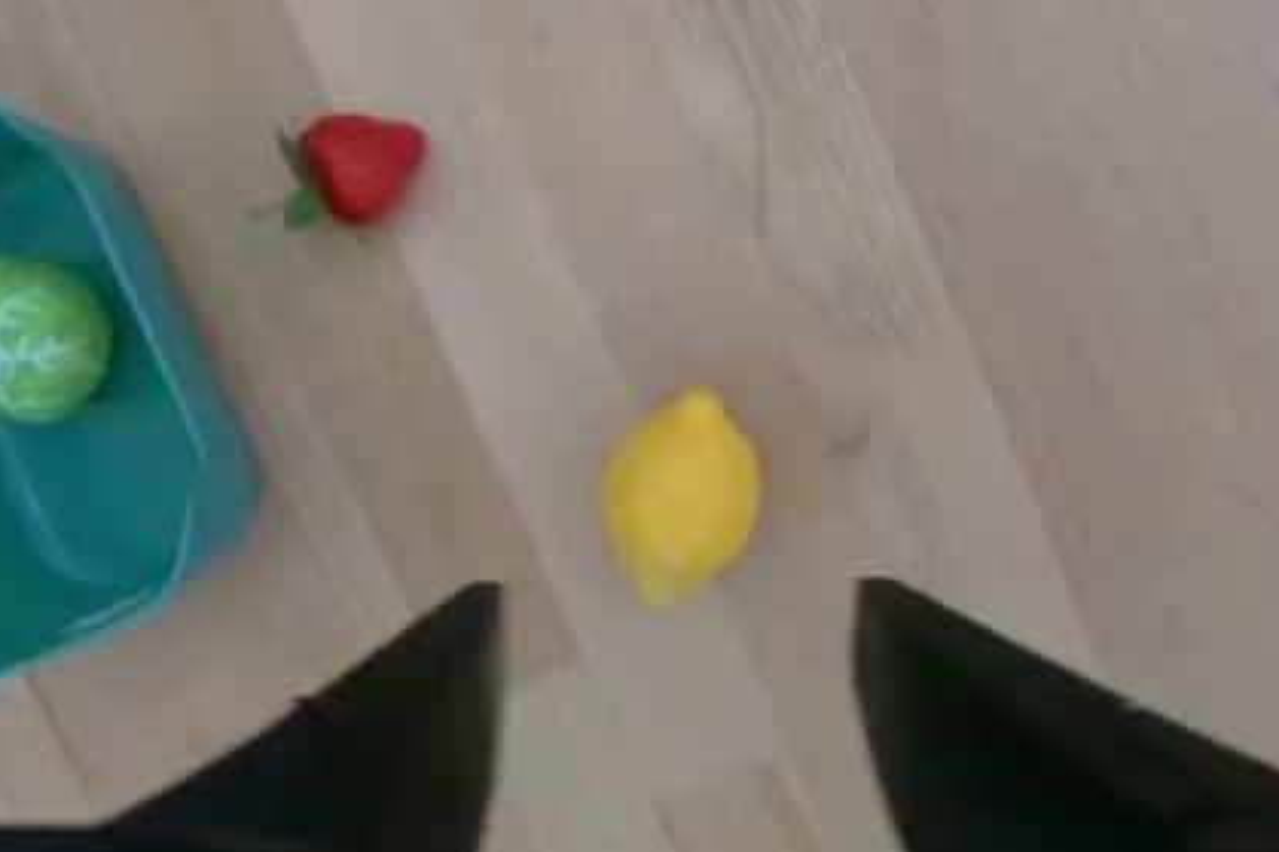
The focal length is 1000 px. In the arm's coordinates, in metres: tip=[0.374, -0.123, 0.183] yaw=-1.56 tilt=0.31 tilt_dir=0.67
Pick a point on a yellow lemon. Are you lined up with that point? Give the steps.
Yellow lemon: pixel (682, 477)
Where the gripper would land: (737, 451)
Gap right in the image ≈ -0.014 m
Gap up in the image ≈ -0.007 m
Image right, in the arm's axes = (cos(yaw), sin(yaw)) = (cos(-1.56), sin(-1.56)) = (0.011, -1.000)
Image up, in the arm's axes = (-sin(yaw), cos(yaw)) = (1.000, 0.011)
Move = gap right × image right + gap up × image up = -0.014 × (0.011, -1.000) + (-0.007) × (1.000, 0.011) = (-0.007, 0.014) m
Target = tip + move = (0.374, -0.123) + (-0.007, 0.014) = (0.367, -0.109) m
Distance to move = √((-0.007)² + 0.014²) = 0.016 m
Lined up (within 0.02 m)? 0.016 < 0.02, so yes
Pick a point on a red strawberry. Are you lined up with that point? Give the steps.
Red strawberry: pixel (355, 154)
Where the gripper would land: (737, 451)
Gap right in the image ≈ -0.105 m
Gap up in the image ≈ 0.080 m
Image right, in the arm's axes = (cos(yaw), sin(yaw)) = (cos(-1.56), sin(-1.56)) = (0.011, -1.000)
Image up, in the arm's axes = (-sin(yaw), cos(yaw)) = (1.000, 0.011)
Move = gap right × image right + gap up × image up = -0.105 × (0.011, -1.000) + 0.080 × (1.000, 0.011) = (0.079, 0.106) m
Target = tip + move = (0.374, -0.123) + (0.079, 0.106) = (0.453, -0.017) m
Distance to move = √(0.079² + 0.106²) = 0.132 m
Lined up (within 0.02 m)? 0.132 ≥ 0.02, so no
